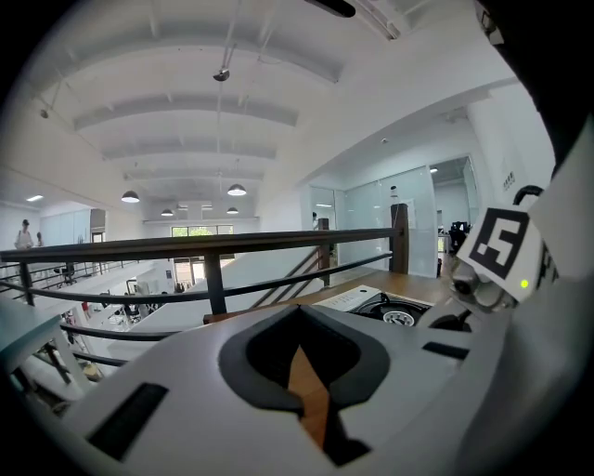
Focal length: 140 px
What's the distance to the spot at pixel column 297, row 172 from the camera position (m)? Number only. -> 2.91
What's the distance to the spot at pixel column 237, row 161 from the camera position (m)? Number only. -> 3.77
What's the distance to the spot at pixel column 389, row 300 from the camera position (m)? Number only. -> 0.30
What's the distance to the spot at pixel column 261, row 170 from the camera position (m)? Number only. -> 4.66
What's the distance to the spot at pixel column 205, row 148 from the camera position (m)? Number only. -> 2.98
What's the distance to the spot at pixel column 185, row 166 from the camera position (m)? Number only. -> 3.37
The spot at pixel column 279, row 270 closer than 1.4 m to the lens? Reply YES or NO. -> NO
